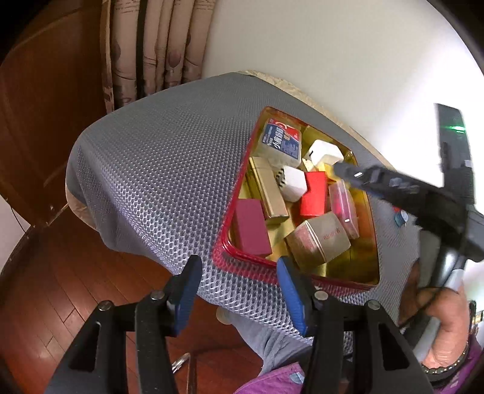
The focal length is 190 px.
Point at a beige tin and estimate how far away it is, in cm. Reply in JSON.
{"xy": [321, 239], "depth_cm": 16.8}
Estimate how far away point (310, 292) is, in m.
0.078
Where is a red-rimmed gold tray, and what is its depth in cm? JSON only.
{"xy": [239, 255], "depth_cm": 14.1}
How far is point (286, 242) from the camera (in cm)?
20.8
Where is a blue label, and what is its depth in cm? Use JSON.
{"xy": [281, 142], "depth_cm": 25.0}
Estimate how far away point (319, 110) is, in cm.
49.3
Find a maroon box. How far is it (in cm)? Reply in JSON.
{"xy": [253, 227], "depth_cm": 18.1}
